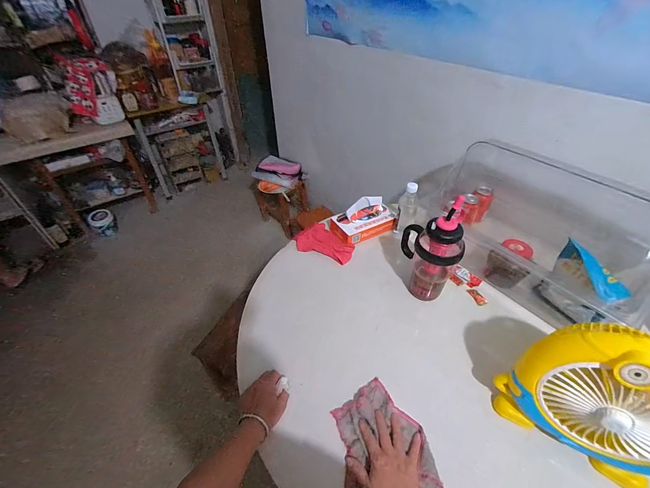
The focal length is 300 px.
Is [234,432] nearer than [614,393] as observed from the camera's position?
No

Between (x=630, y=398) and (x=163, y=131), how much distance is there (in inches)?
105.14

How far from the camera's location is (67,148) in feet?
5.42

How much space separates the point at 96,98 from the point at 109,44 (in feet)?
1.31

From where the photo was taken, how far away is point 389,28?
1.05 meters

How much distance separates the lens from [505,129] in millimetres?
1004

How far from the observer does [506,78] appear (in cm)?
91.7

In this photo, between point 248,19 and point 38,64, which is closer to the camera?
point 38,64

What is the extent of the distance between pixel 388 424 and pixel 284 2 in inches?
74.96

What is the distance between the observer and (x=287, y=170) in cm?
192.0

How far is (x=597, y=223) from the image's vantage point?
2.680 feet

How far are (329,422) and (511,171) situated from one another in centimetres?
85.8

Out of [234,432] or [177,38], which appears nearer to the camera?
[234,432]

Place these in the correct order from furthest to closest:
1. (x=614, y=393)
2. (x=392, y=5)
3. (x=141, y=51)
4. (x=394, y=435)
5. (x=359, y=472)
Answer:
(x=141, y=51)
(x=392, y=5)
(x=394, y=435)
(x=359, y=472)
(x=614, y=393)

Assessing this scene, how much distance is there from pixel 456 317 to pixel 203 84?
2.46m

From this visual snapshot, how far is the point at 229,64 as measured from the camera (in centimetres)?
236.5

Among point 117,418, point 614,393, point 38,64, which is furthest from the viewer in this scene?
point 38,64

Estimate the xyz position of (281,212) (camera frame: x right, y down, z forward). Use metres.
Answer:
(-0.287, -0.211, 1.959)

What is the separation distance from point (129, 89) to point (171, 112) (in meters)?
0.27

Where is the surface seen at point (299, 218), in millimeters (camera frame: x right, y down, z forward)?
(-174, -169, 1996)

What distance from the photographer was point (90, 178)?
6.645 ft

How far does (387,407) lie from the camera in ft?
1.95

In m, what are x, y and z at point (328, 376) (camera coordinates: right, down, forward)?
(0.008, 0.288, 0.643)
